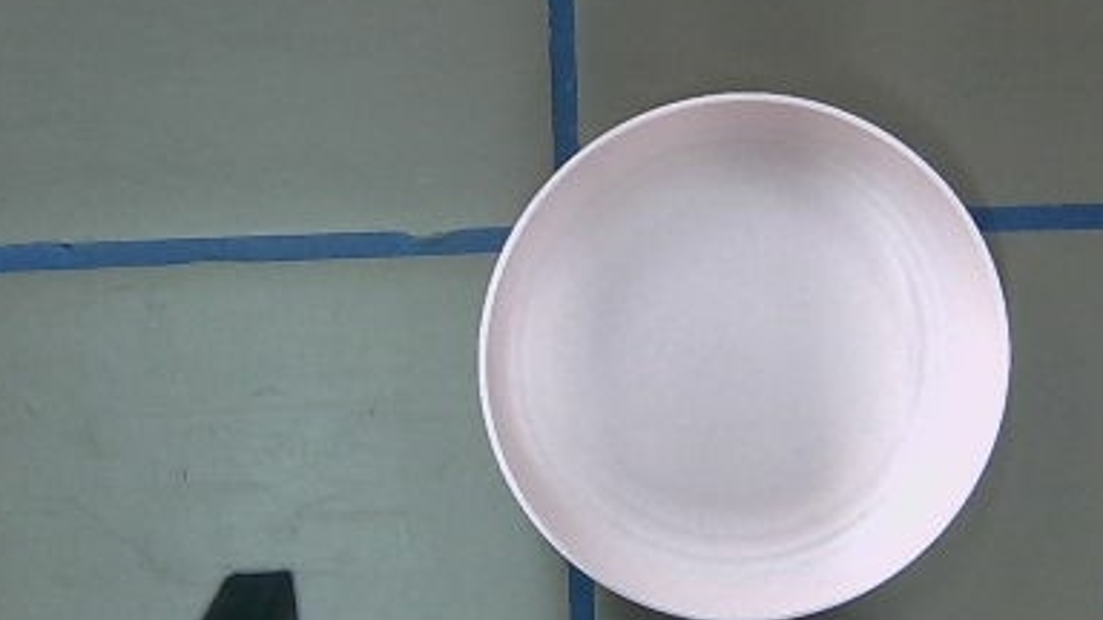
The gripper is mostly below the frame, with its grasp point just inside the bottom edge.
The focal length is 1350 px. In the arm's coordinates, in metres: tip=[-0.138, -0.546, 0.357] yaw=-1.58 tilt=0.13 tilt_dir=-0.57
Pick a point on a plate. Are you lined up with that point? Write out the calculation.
Plate: pixel (742, 337)
Where the gripper would land: (590, 290)
Offset right in the image ≈ 0.059 m
Offset up in the image ≈ -0.020 m
Image right, in the arm's axes = (cos(yaw), sin(yaw)) = (cos(-1.58), sin(-1.58)) = (-0.009, -1.000)
Image up, in the arm's axes = (-sin(yaw), cos(yaw)) = (1.000, -0.009)
Move = offset right × image right + offset up × image up = 0.059 × (-0.009, -1.000) + (-0.020) × (1.000, -0.009) = (-0.021, -0.059) m
New position = tip + move = (-0.138, -0.546) + (-0.021, -0.059) = (-0.159, -0.605) m
Distance to move = √((-0.021)² + (-0.059)²) = 0.063 m
Lined up (within 0.02 m)? 0.063 ≥ 0.02, so no
